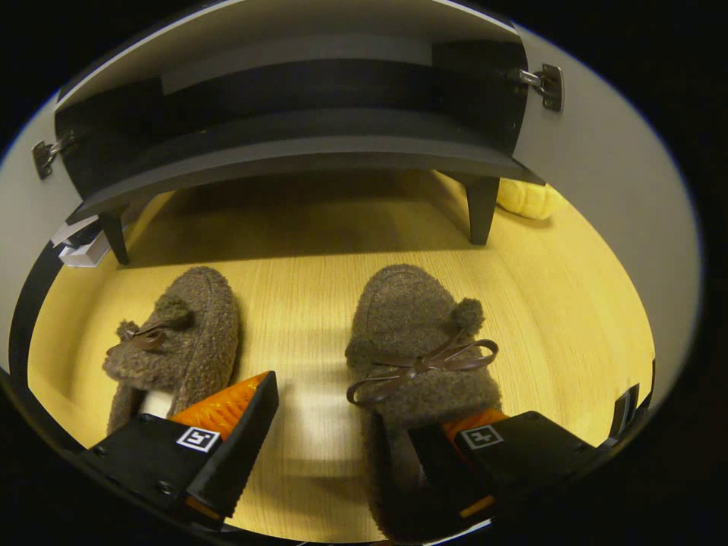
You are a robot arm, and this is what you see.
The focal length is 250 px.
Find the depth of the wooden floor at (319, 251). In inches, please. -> 9.1
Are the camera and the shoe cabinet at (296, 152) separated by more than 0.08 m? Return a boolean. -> True
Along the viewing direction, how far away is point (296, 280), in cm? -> 20.7
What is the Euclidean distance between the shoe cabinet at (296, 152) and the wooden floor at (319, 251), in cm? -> 11.5
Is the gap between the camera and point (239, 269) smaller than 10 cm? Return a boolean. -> False
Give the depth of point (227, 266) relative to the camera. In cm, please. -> 21.2
